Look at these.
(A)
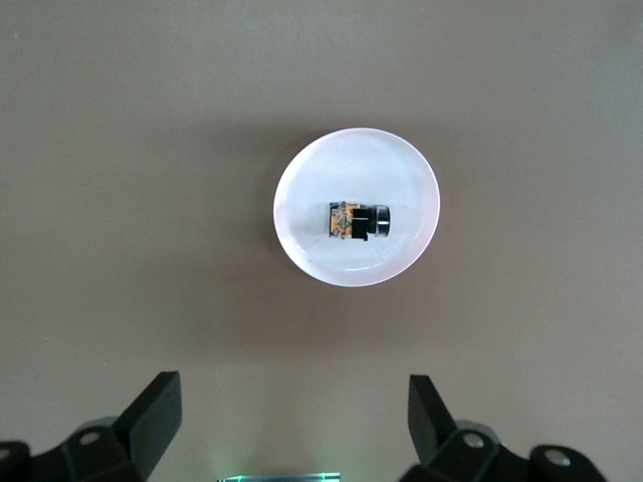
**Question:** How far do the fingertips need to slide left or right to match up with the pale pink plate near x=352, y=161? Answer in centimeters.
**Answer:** right by 4.3 centimeters

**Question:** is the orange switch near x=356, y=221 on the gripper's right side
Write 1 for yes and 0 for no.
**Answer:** 1

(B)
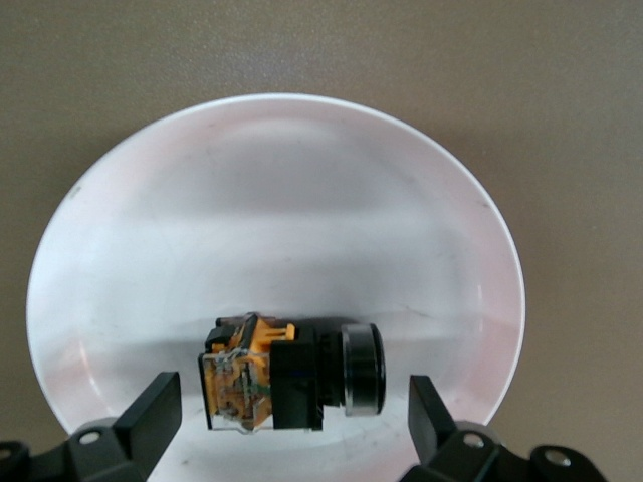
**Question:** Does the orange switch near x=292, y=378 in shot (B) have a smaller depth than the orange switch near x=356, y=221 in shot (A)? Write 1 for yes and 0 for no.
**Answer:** 1

